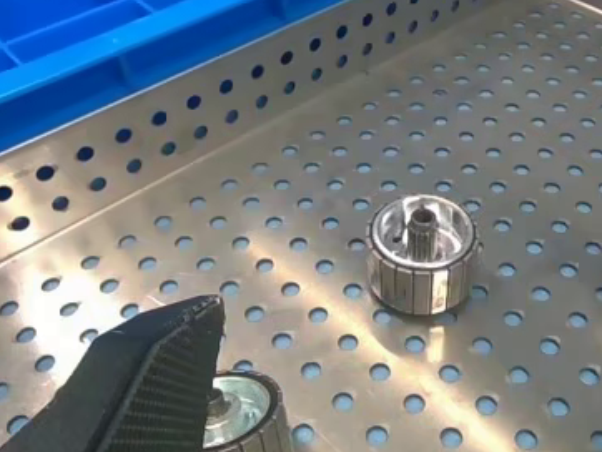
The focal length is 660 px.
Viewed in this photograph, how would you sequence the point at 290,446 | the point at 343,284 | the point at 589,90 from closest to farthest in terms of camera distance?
the point at 290,446 < the point at 343,284 < the point at 589,90

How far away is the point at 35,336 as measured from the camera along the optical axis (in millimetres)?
238

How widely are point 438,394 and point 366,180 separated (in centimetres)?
10.6

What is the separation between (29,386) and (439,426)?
13.5 centimetres

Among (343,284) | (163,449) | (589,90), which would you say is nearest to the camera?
(163,449)

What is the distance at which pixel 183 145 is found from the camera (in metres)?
0.288

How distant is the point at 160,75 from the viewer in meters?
0.270

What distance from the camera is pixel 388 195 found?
27.5 centimetres

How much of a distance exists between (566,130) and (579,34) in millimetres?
91

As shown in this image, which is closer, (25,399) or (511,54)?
(25,399)

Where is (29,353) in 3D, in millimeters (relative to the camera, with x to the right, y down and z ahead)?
(-92, 43, 233)

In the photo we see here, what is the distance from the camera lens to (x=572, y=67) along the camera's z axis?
33.5cm

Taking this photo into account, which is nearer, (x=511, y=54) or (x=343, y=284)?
(x=343, y=284)

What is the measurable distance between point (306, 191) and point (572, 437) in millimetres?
142

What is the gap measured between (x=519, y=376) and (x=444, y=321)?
3.2 cm

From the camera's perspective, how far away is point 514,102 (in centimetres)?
31.6

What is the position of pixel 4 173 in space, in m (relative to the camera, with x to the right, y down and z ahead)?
(-0.104, -0.019, 0.244)

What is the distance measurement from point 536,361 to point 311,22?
0.577 feet

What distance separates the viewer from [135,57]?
0.258 m

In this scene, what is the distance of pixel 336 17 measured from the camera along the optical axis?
0.305m

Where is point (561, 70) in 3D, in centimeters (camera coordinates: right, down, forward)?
(13.5, -8.2, 33.2)

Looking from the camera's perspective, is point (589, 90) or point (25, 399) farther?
point (589, 90)

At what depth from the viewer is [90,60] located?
24.2 cm
